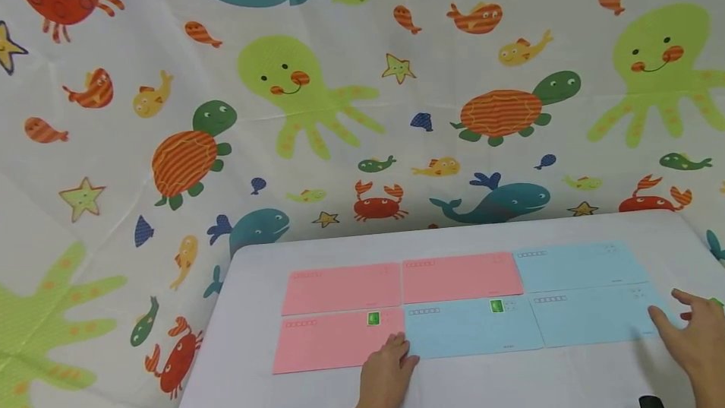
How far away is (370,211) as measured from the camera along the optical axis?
35.52 inches

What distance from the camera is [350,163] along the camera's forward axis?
0.788m

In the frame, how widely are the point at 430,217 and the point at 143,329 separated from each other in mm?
636

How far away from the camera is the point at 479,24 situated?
0.530 metres

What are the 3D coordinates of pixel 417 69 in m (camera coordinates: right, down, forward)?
(0.095, -0.255, 0.606)

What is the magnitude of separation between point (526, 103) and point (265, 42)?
0.460m

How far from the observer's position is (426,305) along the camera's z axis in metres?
0.672

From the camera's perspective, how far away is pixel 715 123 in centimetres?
56.5

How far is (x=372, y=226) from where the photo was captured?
3.093ft

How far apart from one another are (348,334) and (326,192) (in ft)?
1.176

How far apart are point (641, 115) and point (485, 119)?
0.279m

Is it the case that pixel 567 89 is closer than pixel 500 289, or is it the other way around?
pixel 567 89

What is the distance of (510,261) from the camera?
69.2cm

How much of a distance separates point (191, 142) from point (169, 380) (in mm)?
478

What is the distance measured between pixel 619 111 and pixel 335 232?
2.262 feet

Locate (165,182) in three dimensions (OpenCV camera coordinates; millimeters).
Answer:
(-338, -40, 663)

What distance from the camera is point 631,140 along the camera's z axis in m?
0.630

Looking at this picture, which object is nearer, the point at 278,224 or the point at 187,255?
the point at 187,255

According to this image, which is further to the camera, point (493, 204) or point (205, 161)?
point (493, 204)

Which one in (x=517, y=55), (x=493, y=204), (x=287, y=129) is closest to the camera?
(x=517, y=55)

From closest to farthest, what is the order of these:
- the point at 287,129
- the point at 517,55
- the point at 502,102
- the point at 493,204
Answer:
the point at 517,55
the point at 502,102
the point at 287,129
the point at 493,204

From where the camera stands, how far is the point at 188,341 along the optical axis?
28.79 inches

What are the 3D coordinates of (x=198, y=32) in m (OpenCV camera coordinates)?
(-0.249, -0.292, 0.589)
